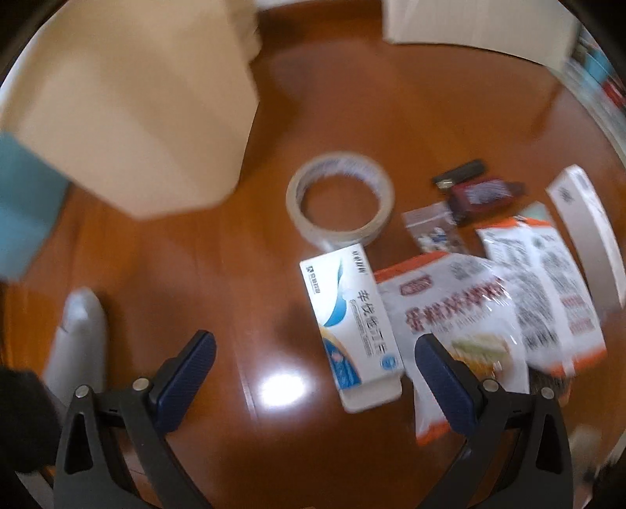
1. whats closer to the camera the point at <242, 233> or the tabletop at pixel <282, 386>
tabletop at pixel <282, 386>
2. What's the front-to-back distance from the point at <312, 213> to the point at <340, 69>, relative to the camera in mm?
68
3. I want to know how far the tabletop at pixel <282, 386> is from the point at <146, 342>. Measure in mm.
169
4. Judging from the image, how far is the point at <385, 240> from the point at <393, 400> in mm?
147
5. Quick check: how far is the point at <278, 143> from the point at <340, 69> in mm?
200
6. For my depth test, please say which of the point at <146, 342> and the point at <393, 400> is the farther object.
point at <146, 342>
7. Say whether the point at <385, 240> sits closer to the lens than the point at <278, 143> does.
Yes.
